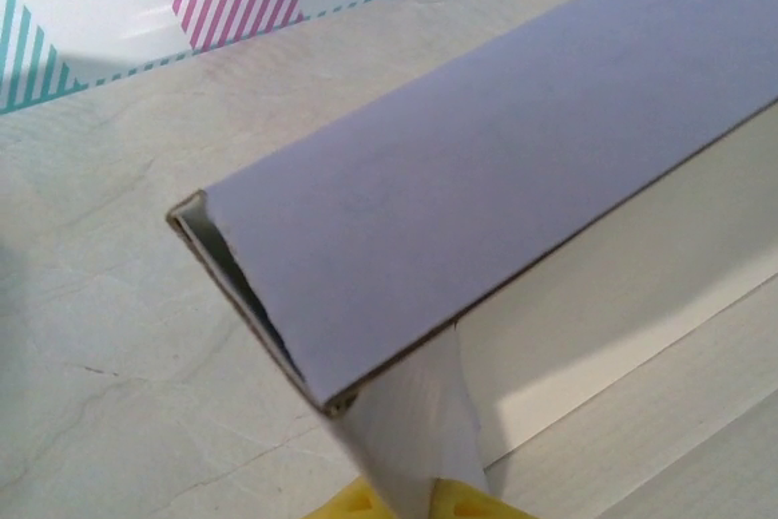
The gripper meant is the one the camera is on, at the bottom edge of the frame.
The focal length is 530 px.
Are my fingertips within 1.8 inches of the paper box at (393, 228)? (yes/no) no
